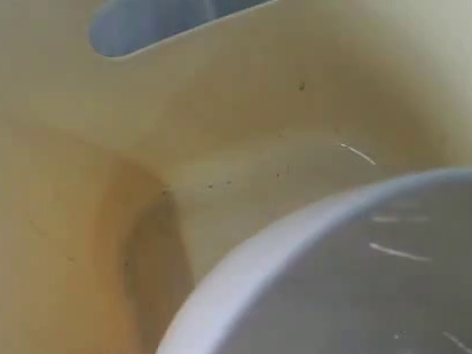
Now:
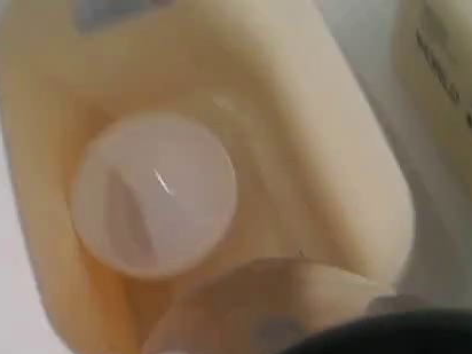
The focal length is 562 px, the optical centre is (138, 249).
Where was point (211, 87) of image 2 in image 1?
[313, 120]
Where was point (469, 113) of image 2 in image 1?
out of view
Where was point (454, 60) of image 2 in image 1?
out of view
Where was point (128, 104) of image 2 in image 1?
[174, 150]
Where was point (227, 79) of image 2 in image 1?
[345, 109]
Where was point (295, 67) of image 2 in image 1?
out of view
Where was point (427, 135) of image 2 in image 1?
out of view
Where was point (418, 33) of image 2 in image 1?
out of view
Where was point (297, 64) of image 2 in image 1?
out of view
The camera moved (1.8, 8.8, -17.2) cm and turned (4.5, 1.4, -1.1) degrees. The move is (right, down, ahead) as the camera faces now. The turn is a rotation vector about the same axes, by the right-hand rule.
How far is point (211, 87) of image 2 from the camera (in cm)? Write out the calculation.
In image 1: (313, 120)
Lens distortion: small
With the camera's turn undone = (313, 120) rotated by (-4.5, -1.4, 1.1) degrees = (298, 170)
Parallax in x = 298 - 211 = 87 px
Pixels from centre = 298 - 138 = 160 px
Depth = (focal length * move right - pixels from centre * move ahead) / parallax = (562 * 1.8 - 160 * (-17.2)) / 87 = (1011.6 - (-2752)) / 87 = 3763.6 / 87 = 43.3 cm
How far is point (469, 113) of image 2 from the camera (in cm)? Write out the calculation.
In image 1: out of view, so can't triangulate
Depth by eye: about 35.5 cm
